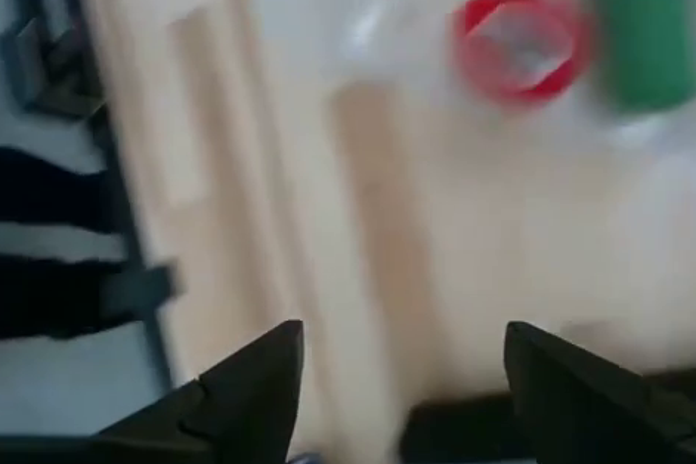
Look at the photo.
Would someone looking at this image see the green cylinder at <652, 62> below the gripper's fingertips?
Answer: no
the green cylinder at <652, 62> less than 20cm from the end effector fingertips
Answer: yes
